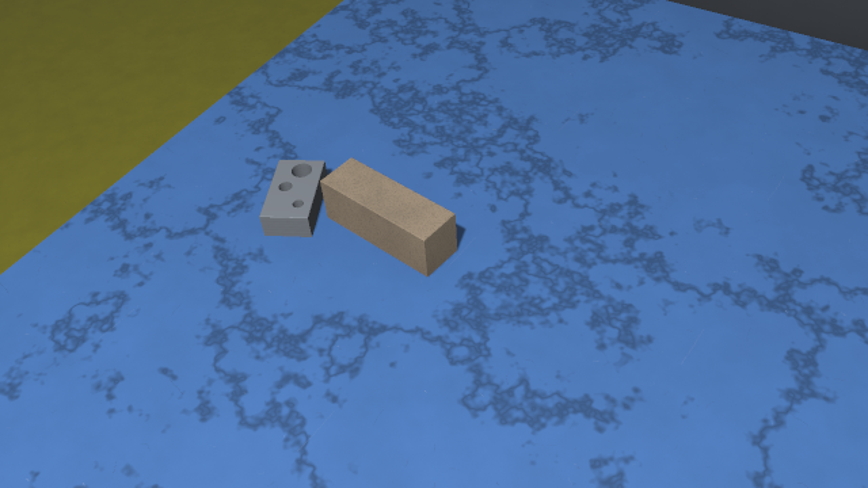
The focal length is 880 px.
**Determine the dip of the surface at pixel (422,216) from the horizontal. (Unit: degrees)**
0°

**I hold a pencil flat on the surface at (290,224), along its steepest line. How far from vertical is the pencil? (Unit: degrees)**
2°

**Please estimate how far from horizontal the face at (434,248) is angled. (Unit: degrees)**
90°

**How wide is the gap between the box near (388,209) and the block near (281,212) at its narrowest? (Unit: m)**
0.01m

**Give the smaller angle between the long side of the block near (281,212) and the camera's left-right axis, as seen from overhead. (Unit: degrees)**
84°

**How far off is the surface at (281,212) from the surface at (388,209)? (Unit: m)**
0.11m

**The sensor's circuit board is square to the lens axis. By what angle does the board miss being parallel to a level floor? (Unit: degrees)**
44°

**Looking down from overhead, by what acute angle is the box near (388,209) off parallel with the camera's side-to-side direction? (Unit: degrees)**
40°

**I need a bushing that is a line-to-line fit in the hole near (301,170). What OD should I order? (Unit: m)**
0.02m

